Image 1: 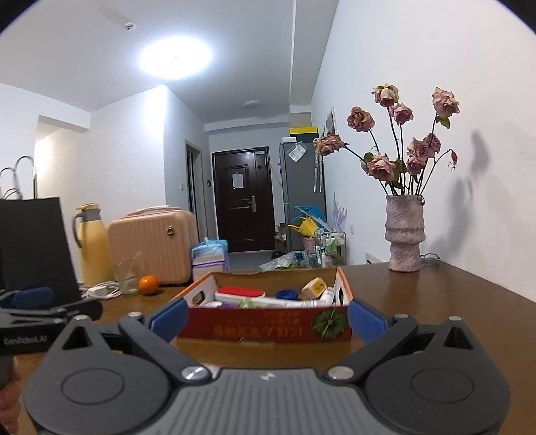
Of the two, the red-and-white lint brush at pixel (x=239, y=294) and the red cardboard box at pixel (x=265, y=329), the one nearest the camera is the red cardboard box.
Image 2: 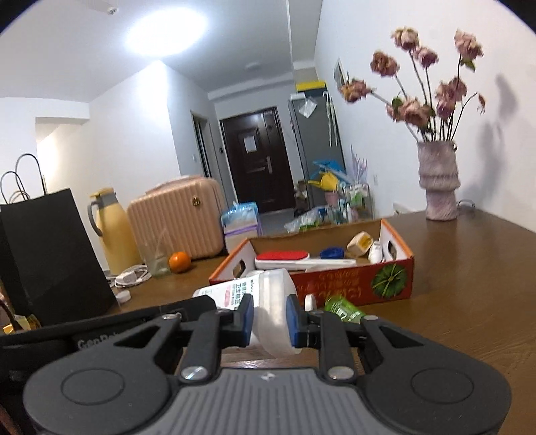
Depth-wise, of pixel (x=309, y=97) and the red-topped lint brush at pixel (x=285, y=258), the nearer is the red-topped lint brush at pixel (x=285, y=258).
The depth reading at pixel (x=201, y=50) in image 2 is 2.45 m.
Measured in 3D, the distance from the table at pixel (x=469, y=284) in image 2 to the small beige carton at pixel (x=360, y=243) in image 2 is 0.25 m.
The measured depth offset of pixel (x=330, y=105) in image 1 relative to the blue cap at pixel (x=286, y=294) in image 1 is 1.67 m.
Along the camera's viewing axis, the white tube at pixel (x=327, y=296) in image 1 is 0.53 m out.
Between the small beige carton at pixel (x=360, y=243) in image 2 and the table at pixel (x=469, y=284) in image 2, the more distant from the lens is the small beige carton.
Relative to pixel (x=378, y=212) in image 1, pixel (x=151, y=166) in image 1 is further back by 1.35 m.
